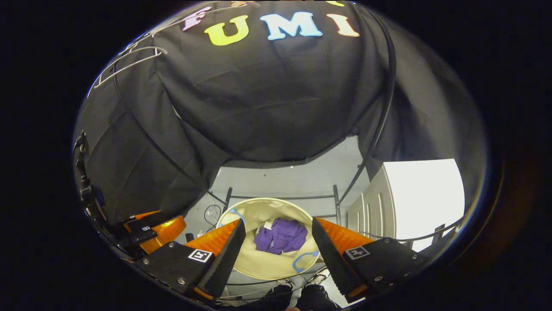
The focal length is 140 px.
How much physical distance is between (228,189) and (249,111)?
76.5 centimetres

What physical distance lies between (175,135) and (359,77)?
5.045 feet

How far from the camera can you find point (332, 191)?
36.09 inches

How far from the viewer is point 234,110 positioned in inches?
37.54

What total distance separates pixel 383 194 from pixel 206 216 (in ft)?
4.357

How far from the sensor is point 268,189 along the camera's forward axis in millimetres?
1069

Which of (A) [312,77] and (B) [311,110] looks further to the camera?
(B) [311,110]

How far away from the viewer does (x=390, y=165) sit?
0.359 m

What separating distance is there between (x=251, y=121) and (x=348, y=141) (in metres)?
0.916

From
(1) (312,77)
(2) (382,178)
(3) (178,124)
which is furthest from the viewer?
(3) (178,124)

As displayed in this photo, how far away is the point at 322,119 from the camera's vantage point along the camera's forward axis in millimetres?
1010

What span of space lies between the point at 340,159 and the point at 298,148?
391 mm

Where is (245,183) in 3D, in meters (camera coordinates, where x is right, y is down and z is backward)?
(-0.271, 0.239, -1.164)

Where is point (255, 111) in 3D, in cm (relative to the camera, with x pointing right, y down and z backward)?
(-15.4, -40.1, -96.1)

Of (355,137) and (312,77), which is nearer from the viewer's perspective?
(312,77)

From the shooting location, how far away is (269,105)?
0.928m

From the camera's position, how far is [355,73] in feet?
2.361

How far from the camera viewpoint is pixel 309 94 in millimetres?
860

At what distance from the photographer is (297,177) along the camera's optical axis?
1083mm

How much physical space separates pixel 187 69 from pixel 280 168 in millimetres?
1220

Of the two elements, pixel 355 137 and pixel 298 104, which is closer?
pixel 298 104

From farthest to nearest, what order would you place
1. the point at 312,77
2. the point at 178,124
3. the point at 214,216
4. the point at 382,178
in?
the point at 214,216 > the point at 178,124 > the point at 312,77 > the point at 382,178

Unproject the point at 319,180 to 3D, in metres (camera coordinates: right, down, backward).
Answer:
(0.328, 0.187, -1.008)
